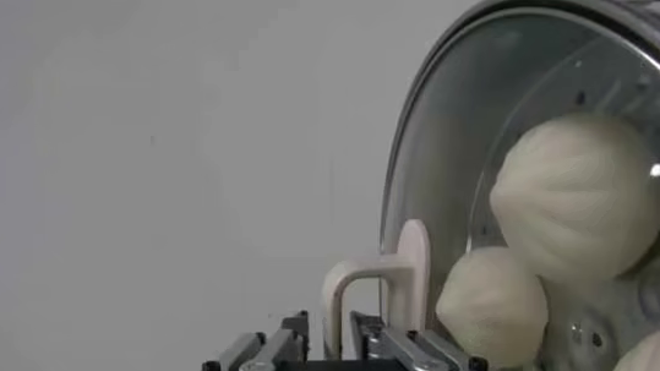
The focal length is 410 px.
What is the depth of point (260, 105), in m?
0.479
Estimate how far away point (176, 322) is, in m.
0.514
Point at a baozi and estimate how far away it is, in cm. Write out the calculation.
Pixel: (574, 195)
Opposite edges: (546, 123), (612, 277)
Size in pixels = sqrt((612 - 546)^2 + (277 - 123)^2) = 168 px
Actual size: about 7.2 cm
Distance = focal length * actual size / size in pixels = 410 * 7.2 / 168 = 17.6 cm
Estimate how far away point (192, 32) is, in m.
0.463
